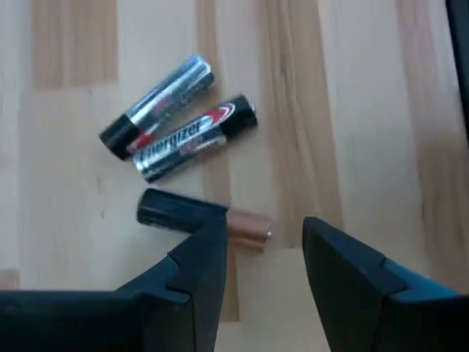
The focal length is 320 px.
Moving sideways at a steady speed, the black-and-silver battery located at (127, 135) would exit the picture slowest by heading which way, right or left? right
Would you agree or disagree with calling it a mistake to say the black-and-silver battery located at (127, 135) is right of the gripper from the camera's view? agree
